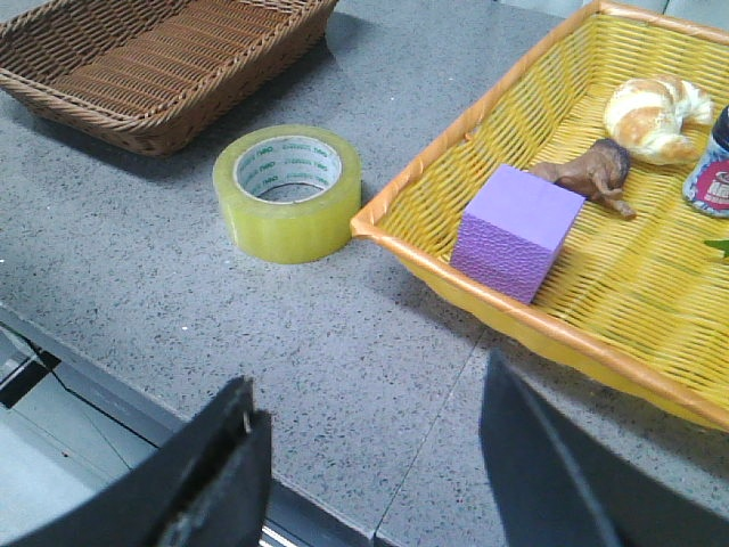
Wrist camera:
how far is it the point at x=60, y=95 to the point at x=270, y=448
Give it in inches. Format: JSON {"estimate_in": 17.3}
how far is it the point at x=680, y=332 to the point at x=557, y=501
Give it in inches. Format: JSON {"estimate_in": 13.5}
how far is it the point at x=673, y=234 to the point at x=149, y=407
Give it in inches. Format: JSON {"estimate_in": 15.6}
Quick one: depth of the point at x=270, y=448? Give it in inches. Format: JSON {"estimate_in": 4.6}
In this image, which is closer: the point at x=60, y=95 or the point at x=557, y=501? Format: JSON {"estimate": "point at x=557, y=501"}
The point at x=680, y=332 nearer to the lens than the point at x=673, y=234? Format: JSON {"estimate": true}
Need depth of the point at x=149, y=407 from the camera. Give it in inches. Format: JSON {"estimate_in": 14.1}
